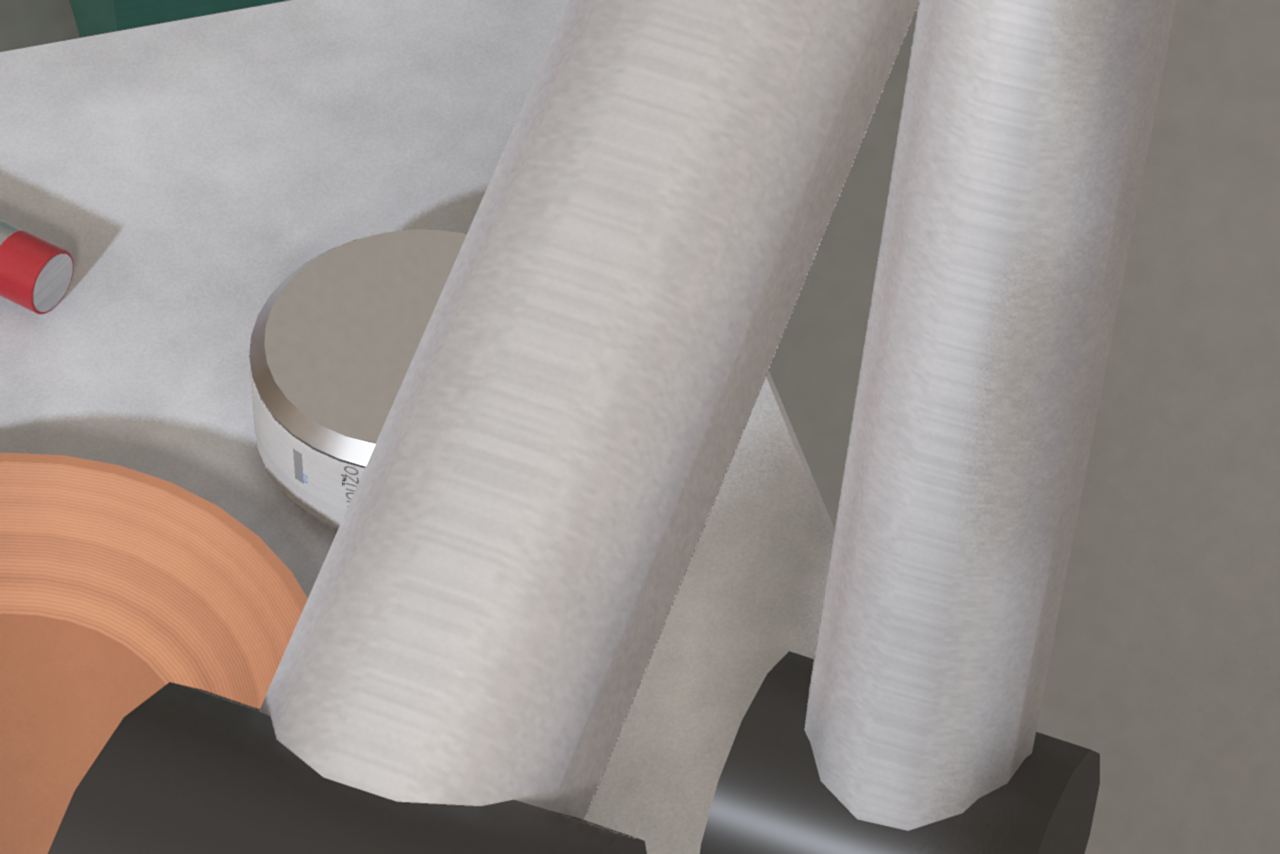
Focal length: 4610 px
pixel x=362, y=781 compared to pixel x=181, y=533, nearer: Pixel x=362, y=781.
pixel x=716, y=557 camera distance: 1153 millimetres.
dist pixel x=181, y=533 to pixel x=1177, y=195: 1461 millimetres.
